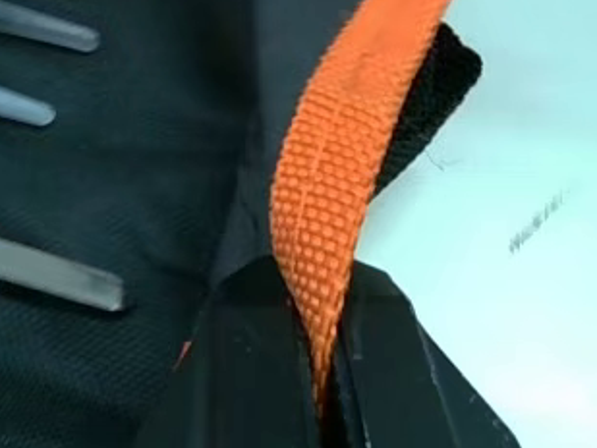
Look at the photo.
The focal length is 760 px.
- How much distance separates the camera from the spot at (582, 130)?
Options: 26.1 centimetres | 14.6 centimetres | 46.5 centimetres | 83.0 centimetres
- 14.6 centimetres
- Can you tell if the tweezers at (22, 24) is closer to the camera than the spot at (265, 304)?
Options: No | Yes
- No
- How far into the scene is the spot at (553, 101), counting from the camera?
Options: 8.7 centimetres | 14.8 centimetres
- 14.8 centimetres
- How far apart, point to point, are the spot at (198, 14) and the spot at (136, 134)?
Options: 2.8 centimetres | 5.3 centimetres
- 2.8 centimetres
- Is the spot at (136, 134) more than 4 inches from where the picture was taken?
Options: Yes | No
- Yes
